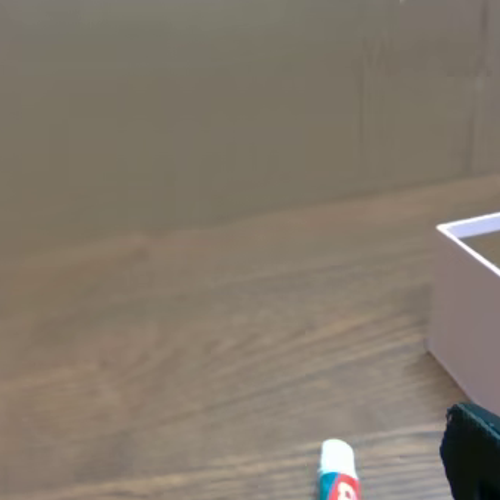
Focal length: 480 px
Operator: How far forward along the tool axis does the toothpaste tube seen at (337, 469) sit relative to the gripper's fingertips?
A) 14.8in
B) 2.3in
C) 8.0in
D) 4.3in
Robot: D
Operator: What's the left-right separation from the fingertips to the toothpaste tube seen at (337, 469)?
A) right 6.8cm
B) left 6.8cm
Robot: A
